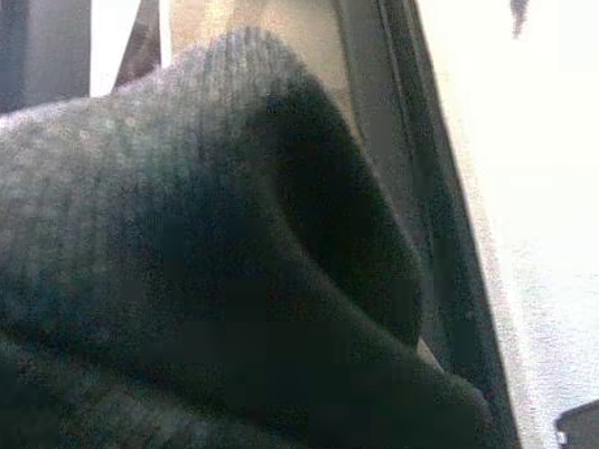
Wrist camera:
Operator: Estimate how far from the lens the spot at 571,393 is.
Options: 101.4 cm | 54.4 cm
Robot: 54.4 cm
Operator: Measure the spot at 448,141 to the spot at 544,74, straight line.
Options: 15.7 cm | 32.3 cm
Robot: 15.7 cm
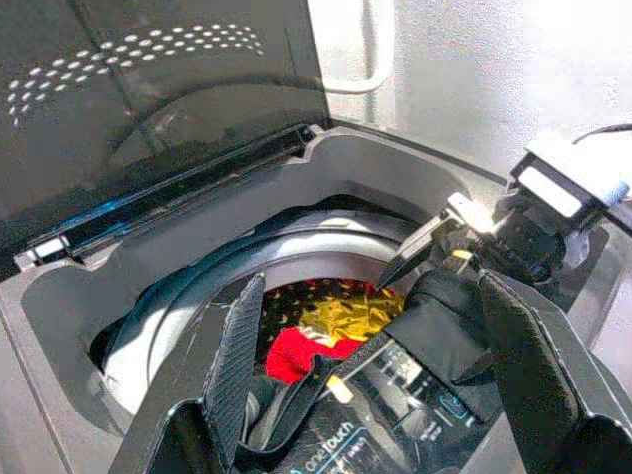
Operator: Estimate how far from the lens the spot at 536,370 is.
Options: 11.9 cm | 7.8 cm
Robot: 7.8 cm
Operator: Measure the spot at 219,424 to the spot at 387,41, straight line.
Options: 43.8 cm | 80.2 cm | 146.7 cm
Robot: 80.2 cm
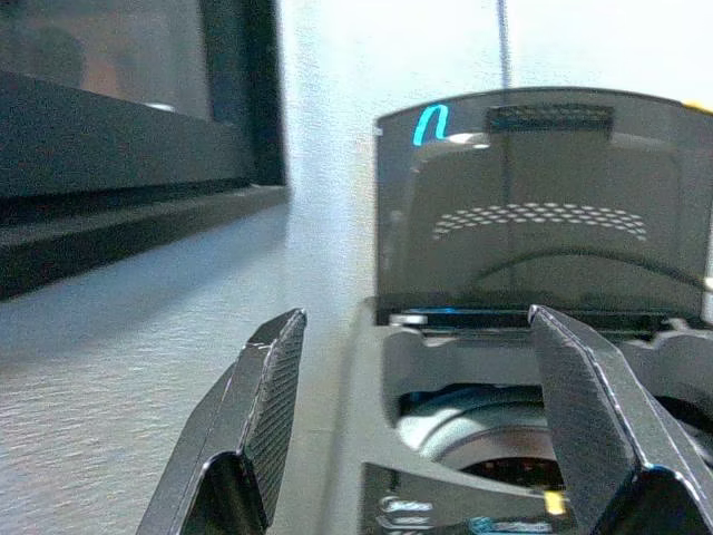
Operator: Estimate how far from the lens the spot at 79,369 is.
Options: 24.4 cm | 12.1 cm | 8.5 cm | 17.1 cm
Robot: 24.4 cm
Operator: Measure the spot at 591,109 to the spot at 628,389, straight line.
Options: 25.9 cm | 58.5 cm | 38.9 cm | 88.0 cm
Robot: 58.5 cm
